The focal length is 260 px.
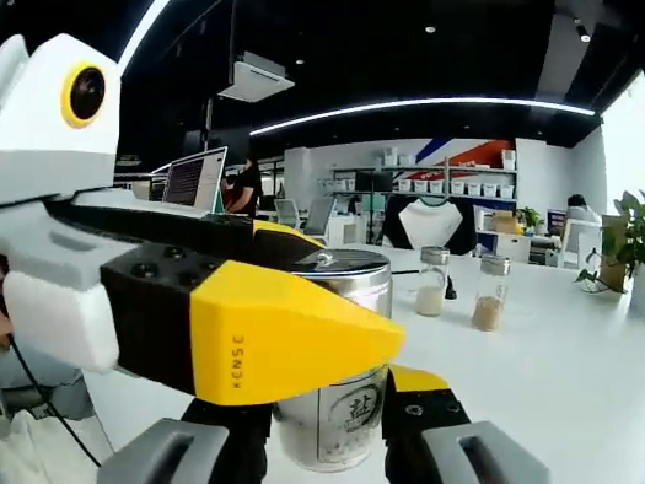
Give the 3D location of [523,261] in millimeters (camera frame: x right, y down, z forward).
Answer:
(2082, 180, 2078)

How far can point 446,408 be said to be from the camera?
0.07 metres

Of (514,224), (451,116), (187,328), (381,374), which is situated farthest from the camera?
(451,116)

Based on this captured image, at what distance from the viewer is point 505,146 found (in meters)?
3.88

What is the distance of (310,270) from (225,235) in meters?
0.04

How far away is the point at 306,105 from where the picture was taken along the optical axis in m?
4.14

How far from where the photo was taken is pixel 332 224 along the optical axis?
11.783 ft

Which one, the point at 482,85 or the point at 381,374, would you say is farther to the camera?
the point at 482,85

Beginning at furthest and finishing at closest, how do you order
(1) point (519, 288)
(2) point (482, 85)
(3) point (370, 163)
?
1. (3) point (370, 163)
2. (2) point (482, 85)
3. (1) point (519, 288)

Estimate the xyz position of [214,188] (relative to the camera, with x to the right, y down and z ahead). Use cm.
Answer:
(-30.0, -15.0, 66.4)

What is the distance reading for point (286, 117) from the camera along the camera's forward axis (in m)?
4.55

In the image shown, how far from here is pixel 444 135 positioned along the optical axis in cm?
461.7

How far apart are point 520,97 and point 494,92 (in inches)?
17.86

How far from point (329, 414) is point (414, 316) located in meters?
0.40

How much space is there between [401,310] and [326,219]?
1862mm

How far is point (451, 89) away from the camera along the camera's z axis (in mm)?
3065

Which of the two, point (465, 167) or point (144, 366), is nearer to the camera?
point (144, 366)

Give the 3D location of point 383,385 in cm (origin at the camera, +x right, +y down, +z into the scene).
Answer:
(2.3, 5.3, 8.3)

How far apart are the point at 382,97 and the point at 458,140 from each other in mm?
1952

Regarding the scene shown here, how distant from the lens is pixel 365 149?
5537 mm

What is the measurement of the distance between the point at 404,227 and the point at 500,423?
1.11m

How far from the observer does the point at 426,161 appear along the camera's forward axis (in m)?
4.91

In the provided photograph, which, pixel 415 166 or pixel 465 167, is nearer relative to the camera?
pixel 465 167
